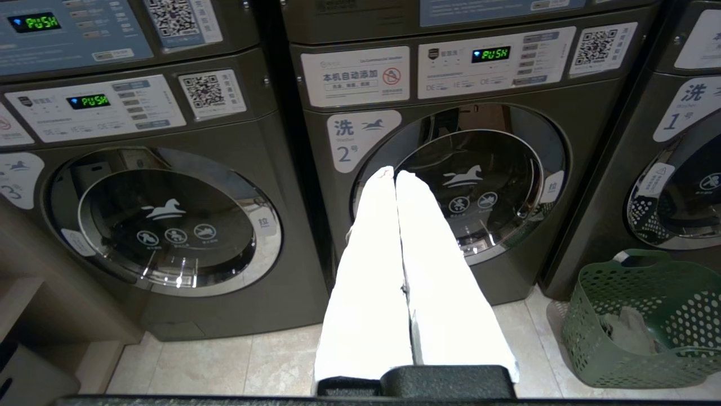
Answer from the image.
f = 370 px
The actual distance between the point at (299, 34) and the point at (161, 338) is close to 1.218 metres.
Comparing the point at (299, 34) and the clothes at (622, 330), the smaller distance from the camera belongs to the point at (299, 34).
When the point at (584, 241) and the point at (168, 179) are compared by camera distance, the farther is the point at (584, 241).
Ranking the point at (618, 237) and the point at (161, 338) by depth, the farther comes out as the point at (161, 338).
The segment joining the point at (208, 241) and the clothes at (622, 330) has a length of 1.277 metres.
